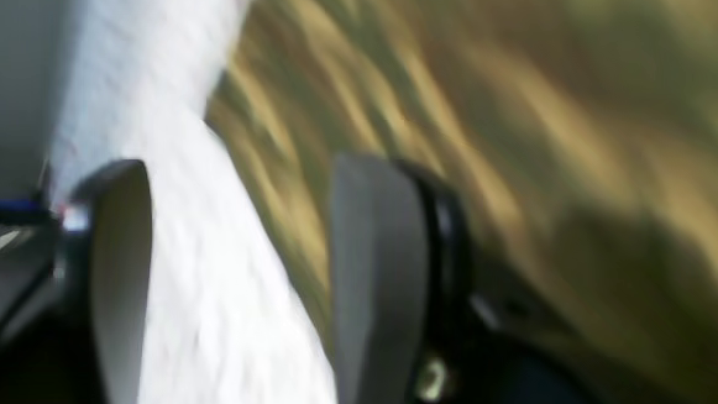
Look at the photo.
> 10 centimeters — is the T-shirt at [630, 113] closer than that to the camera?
no
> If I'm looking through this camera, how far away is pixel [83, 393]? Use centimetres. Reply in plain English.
Looking through the camera, pixel [83, 393] is about 9.0 centimeters away.
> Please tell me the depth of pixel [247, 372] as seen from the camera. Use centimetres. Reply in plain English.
The range from the camera to pixel [247, 372] is 33.8 centimeters.
